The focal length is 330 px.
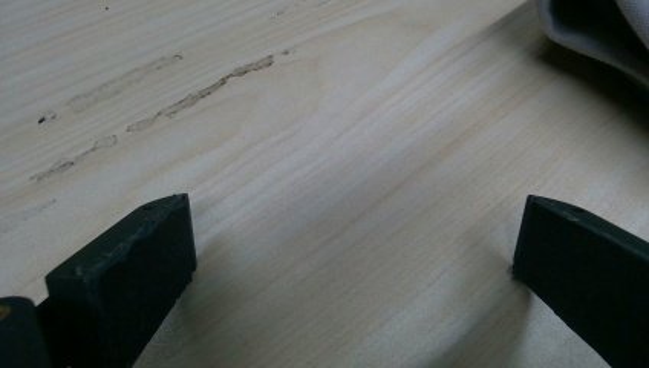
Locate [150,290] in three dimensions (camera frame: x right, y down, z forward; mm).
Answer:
(-35, 22, 68)

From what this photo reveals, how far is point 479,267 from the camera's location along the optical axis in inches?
3.96

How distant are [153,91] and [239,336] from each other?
0.097m

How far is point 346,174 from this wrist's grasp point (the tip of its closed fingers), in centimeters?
1.0

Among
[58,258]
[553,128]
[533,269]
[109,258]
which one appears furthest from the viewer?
[553,128]

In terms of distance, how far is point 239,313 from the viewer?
0.310 feet

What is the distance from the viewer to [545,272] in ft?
0.249

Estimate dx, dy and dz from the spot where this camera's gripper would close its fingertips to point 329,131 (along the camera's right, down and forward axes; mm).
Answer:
(-8, -26, 9)

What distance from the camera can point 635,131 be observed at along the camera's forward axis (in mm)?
123

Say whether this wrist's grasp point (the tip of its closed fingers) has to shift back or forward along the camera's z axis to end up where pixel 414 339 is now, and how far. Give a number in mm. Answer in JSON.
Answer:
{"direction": "back", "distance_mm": 21}

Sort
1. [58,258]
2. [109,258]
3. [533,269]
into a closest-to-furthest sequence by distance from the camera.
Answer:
[109,258] < [533,269] < [58,258]

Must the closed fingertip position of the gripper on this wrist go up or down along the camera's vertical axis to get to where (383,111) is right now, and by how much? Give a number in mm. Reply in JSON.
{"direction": "up", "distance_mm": 34}

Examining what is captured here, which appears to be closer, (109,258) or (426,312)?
(109,258)

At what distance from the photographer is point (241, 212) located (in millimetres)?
108

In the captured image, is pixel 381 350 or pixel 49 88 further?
pixel 49 88

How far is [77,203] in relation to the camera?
0.109 metres

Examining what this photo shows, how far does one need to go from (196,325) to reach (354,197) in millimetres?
61

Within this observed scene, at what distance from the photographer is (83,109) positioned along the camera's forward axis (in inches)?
4.94

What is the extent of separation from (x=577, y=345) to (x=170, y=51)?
6.91 inches

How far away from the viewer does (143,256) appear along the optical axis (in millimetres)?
65

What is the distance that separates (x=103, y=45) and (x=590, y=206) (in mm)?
198

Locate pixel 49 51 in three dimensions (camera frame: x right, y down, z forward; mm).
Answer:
(-115, -56, 139)

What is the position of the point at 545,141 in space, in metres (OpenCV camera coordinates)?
(0.082, -0.015, 0.121)

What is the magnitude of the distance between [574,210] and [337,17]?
12.1 centimetres

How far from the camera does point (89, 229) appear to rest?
10.5 cm

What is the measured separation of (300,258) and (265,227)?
0.015 m

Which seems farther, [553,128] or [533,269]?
[553,128]
